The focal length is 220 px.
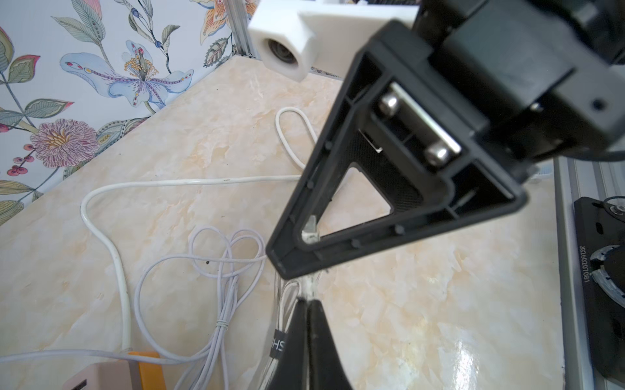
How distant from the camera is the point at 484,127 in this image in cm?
6.3

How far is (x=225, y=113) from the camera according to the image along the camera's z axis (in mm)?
458

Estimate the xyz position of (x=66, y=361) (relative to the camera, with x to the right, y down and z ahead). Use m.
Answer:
(-0.258, 0.171, 0.232)

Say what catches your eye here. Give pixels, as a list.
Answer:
- charging cable (310, 287)

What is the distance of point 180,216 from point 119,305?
0.386 feet

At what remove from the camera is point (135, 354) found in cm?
21.3

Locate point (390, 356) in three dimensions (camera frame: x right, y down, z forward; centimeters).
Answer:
(8.0, 15.5, 21.6)

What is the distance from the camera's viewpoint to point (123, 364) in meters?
0.189

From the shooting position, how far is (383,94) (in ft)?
0.230

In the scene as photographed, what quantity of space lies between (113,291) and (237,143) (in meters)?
0.265

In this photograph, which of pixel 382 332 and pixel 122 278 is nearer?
pixel 382 332

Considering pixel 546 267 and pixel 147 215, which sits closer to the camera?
pixel 546 267

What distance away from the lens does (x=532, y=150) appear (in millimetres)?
63

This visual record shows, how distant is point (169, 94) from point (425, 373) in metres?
0.668

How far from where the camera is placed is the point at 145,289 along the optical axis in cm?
26.9

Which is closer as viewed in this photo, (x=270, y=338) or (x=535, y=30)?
(x=535, y=30)

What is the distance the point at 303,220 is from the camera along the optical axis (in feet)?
0.300

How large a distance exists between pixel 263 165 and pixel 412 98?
32.4 centimetres
